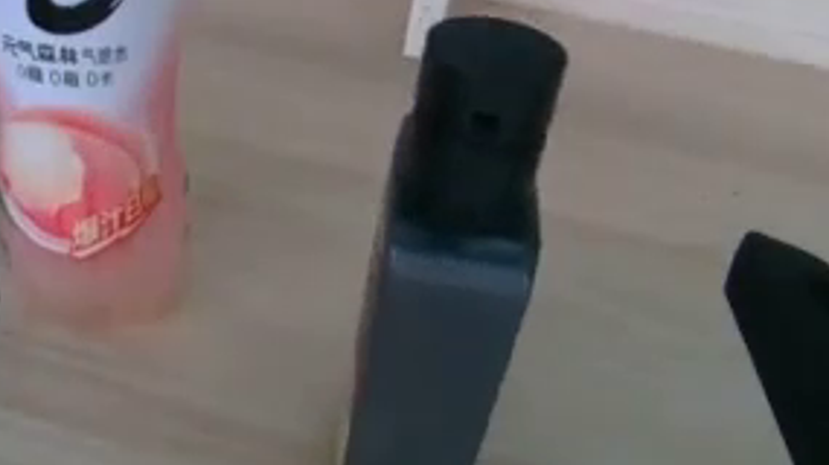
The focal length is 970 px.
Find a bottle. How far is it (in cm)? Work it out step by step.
Pixel: (461, 219)
Edges: (375, 256), (531, 289)
Size in the image = sqrt((531 - 375)^2 + (289 - 256)^2) = 159 px
Physical size: about 3.5 cm
Depth = focal length * physical size / size in the image = 970 * 3.5 / 159 = 21.4 cm
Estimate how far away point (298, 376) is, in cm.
33.1
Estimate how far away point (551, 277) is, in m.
0.384
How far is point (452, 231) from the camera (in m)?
0.212
